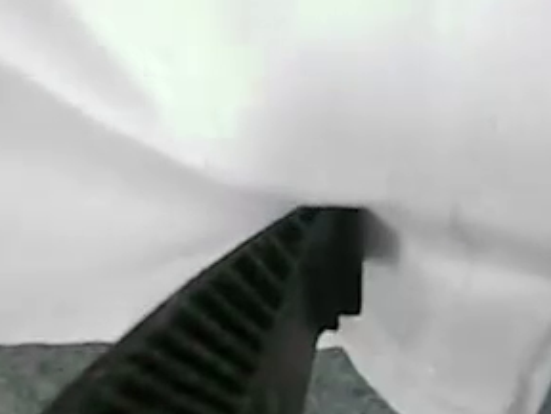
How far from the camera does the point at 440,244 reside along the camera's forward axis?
0.411 ft

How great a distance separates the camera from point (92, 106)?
124mm

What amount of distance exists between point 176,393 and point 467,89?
0.05 meters

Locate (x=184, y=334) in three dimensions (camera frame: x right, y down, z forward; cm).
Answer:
(-1.0, 1.5, 10.4)

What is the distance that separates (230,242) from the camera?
5.15 inches

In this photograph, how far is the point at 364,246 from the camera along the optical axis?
0.13 meters

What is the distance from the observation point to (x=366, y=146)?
0.12 meters

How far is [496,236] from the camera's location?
121 millimetres

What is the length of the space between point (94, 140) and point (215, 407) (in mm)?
48

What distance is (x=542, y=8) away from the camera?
3.99 inches

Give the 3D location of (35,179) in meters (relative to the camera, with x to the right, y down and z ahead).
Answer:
(-0.035, -0.004, 0.132)

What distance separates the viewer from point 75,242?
137 millimetres

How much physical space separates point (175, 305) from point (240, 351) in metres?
0.01

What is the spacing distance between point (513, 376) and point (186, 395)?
6.0cm

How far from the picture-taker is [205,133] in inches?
4.88

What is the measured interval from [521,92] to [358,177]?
2.7 centimetres

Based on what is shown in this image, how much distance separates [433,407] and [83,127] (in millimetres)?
70

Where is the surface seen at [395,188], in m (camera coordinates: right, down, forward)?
(0.017, -0.003, 0.124)
